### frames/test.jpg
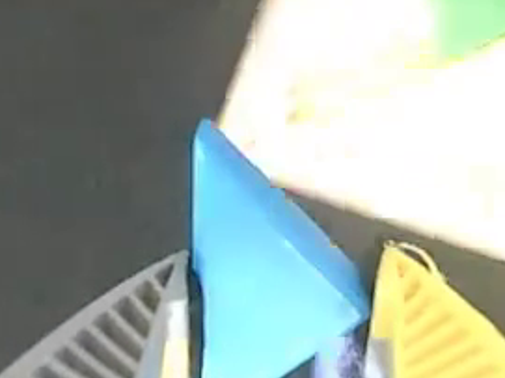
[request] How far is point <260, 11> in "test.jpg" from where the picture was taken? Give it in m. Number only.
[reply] 0.177
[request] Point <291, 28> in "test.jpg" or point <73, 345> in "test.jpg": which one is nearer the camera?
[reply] point <73, 345> in "test.jpg"
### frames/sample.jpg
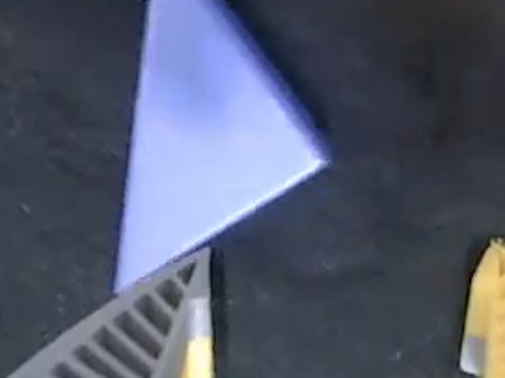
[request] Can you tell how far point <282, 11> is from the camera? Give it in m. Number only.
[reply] 0.143
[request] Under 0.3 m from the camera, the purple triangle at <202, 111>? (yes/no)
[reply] yes
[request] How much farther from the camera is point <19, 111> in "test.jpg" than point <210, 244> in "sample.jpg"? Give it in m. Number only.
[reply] 0.028
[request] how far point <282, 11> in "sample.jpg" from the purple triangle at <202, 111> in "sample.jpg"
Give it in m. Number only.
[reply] 0.022
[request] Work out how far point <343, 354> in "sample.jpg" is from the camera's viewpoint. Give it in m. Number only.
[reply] 0.173
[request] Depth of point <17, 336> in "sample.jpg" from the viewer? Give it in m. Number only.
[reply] 0.175
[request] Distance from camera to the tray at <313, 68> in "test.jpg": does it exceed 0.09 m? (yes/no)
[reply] yes
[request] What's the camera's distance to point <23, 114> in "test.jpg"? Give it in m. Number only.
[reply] 0.192
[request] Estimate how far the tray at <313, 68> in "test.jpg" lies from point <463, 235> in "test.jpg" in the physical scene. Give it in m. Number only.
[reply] 0.053
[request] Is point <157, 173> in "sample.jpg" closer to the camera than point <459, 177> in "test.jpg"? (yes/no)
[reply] yes
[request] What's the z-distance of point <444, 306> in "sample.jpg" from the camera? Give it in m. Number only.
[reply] 0.167
